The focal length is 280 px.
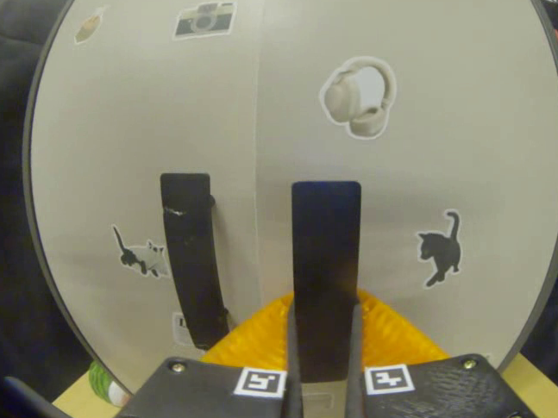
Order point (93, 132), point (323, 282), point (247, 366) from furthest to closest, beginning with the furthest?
point (93, 132), point (323, 282), point (247, 366)

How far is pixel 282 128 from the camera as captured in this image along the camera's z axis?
0.490ft

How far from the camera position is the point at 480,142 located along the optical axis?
0.139m

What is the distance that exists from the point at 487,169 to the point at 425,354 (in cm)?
14.1

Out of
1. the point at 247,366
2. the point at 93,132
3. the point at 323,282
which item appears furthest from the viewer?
the point at 93,132

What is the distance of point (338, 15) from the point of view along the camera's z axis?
5.11 inches

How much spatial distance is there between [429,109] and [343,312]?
139 mm

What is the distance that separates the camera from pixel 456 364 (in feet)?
0.203

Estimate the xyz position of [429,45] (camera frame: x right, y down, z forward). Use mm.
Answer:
(93, -118, 127)

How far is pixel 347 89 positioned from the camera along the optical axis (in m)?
0.140

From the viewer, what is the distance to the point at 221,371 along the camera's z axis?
0.247 feet

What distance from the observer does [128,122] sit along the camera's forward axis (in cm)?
16.4

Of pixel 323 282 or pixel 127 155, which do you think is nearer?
pixel 323 282

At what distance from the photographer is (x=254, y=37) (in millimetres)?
142

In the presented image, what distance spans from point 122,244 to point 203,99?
130 millimetres

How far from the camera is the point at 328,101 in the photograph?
0.470ft

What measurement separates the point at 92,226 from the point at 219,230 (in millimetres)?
112

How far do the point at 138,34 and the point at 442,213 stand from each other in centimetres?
26.3

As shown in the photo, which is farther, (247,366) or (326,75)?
(326,75)

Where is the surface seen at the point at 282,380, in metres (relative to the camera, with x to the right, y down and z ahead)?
(-0.002, 0.061, 0.071)

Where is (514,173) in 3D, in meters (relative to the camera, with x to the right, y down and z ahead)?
(0.165, -0.024, 0.142)

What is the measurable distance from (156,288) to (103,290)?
62mm

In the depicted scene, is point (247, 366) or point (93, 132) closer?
point (247, 366)
